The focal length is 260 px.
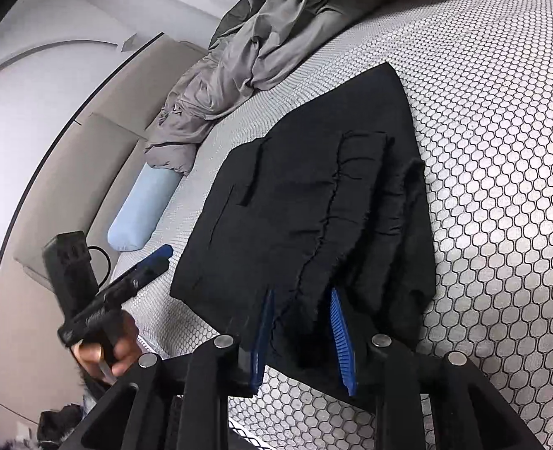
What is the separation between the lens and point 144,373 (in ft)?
0.204

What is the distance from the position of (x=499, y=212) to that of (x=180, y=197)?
0.837m

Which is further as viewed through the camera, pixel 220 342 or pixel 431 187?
pixel 431 187

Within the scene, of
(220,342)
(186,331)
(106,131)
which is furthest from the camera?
(106,131)

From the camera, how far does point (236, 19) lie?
834 mm

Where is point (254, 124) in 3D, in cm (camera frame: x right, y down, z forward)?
(-5.4, -23.7, 57.3)

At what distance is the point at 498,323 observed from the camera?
9.1cm

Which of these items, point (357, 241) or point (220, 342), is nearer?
point (220, 342)

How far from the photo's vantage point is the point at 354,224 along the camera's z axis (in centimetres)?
15.3

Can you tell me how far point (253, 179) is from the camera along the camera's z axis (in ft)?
0.980

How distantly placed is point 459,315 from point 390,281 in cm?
4.8

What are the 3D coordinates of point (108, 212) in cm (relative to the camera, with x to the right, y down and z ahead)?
(-86.8, -6.4, 110.8)

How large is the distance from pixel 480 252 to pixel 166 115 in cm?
115.8

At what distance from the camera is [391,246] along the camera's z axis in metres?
0.141

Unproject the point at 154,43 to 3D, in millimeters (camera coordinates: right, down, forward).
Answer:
(-1026, -1452, 1503)

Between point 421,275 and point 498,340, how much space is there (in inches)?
2.52

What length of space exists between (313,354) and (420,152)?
0.179 meters

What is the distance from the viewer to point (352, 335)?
3.19 inches

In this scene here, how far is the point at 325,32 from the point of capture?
51.7 cm

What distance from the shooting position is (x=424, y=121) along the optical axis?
0.198 m

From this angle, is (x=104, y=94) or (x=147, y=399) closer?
(x=147, y=399)

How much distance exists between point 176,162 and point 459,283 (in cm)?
97.9

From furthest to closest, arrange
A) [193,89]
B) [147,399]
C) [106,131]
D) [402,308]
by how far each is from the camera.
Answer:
[106,131] > [193,89] > [402,308] > [147,399]
